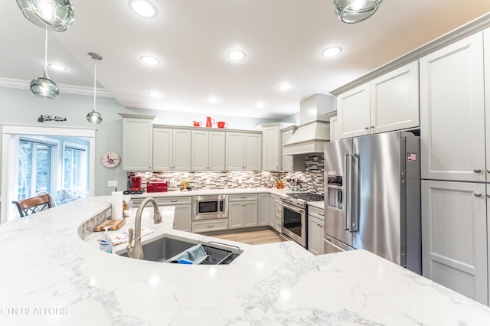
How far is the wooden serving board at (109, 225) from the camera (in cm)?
167.7
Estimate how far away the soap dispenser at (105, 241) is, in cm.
122.9
